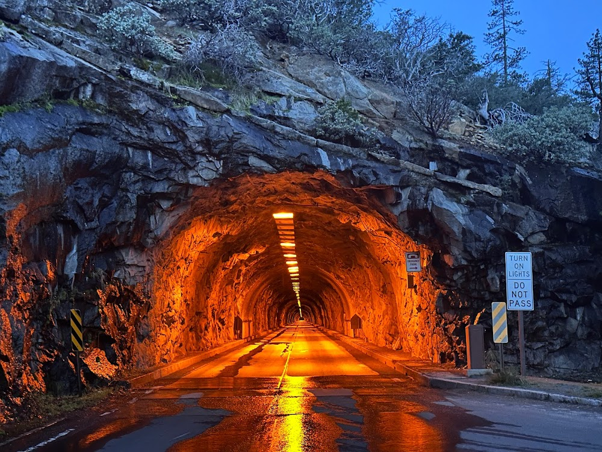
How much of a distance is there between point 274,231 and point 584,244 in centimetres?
1466

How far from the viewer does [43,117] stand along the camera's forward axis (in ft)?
41.2

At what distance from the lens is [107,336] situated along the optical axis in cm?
1589

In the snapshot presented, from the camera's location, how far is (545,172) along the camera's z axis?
19.5 metres

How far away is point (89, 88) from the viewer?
14.8 metres

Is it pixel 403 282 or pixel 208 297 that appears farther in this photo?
pixel 208 297

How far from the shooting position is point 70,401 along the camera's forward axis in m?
11.7

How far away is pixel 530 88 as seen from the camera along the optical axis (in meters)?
28.5

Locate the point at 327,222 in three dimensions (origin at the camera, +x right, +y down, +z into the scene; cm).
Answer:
(121, -18, 2591)

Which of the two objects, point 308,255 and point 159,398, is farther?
point 308,255

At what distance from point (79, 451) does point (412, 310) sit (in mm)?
17337

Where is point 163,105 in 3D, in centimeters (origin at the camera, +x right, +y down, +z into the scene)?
(-397, -349, 1650)

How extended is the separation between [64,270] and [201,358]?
12.2 meters

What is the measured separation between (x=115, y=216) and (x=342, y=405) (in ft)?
28.0

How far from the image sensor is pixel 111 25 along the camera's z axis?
17391 mm

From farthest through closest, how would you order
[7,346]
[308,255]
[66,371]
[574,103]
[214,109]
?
[308,255]
[574,103]
[214,109]
[66,371]
[7,346]

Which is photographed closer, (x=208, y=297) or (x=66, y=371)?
(x=66, y=371)

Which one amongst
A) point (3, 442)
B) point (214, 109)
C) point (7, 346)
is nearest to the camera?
point (3, 442)

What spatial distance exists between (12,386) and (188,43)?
14.2 meters

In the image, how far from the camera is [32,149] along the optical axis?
39.1 feet

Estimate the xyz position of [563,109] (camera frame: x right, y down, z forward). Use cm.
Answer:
(943, -417, 2055)

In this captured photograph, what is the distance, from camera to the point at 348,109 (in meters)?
19.8

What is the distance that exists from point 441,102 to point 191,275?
1251 cm
